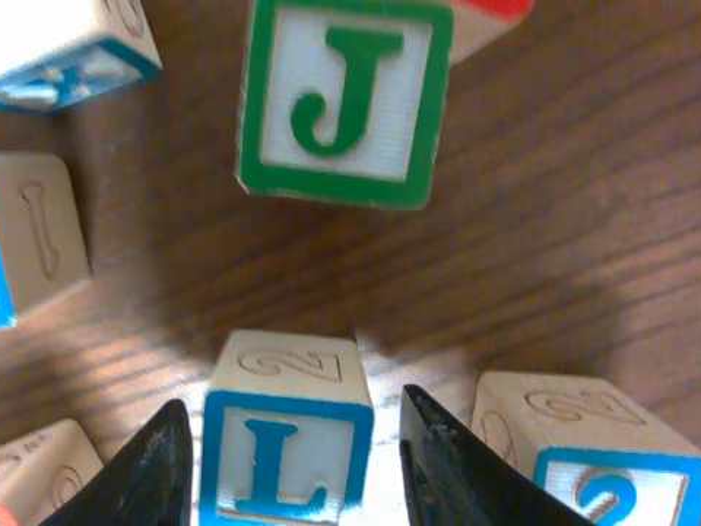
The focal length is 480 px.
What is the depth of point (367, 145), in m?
0.07
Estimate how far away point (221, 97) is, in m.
0.10
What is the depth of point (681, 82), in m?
0.10
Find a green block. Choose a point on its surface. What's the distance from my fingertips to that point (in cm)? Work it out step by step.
Where the fingertips would meet: pixel (280, 435), depth ≈ 9.5 cm
Green block: pixel (346, 73), depth ≈ 7.0 cm
Ahead = object depth − fingertip depth = 7.0 − 9.5 = -2.5 cm
Right of the fingertips ≈ 1.0 cm
Down from the fingertips ≈ -6.2 cm
Distance = √(ahead² + right² + down²) = √((-2.5)² + 1.0² + (-6.2)²) = 6.8 cm
